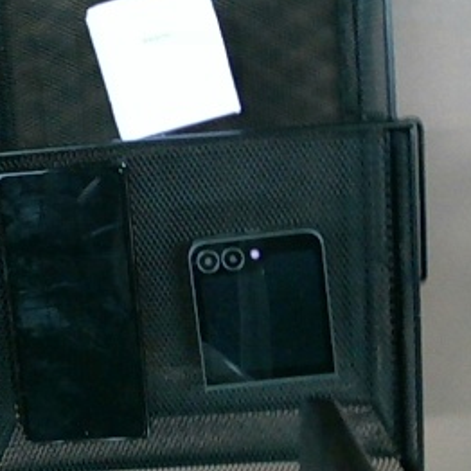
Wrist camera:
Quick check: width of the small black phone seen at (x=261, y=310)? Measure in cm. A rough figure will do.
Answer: Side to side, the width of the small black phone seen at (x=261, y=310) is about 7 centimeters.
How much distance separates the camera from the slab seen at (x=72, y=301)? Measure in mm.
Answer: From the viewpoint of this photo, the slab seen at (x=72, y=301) is 380 millimeters away.
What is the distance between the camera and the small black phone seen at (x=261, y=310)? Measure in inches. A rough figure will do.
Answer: Along the camera's viewing axis, the small black phone seen at (x=261, y=310) is 15 inches out.
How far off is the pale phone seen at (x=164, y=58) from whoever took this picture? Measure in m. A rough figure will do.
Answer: The camera is separated from the pale phone seen at (x=164, y=58) by 0.41 meters.
